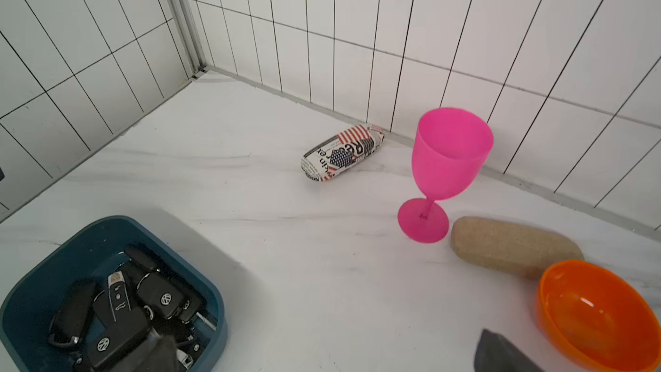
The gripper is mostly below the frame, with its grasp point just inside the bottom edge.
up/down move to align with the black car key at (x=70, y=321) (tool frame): 9.4 in down
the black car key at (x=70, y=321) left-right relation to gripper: Left
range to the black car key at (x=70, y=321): 15.3 in
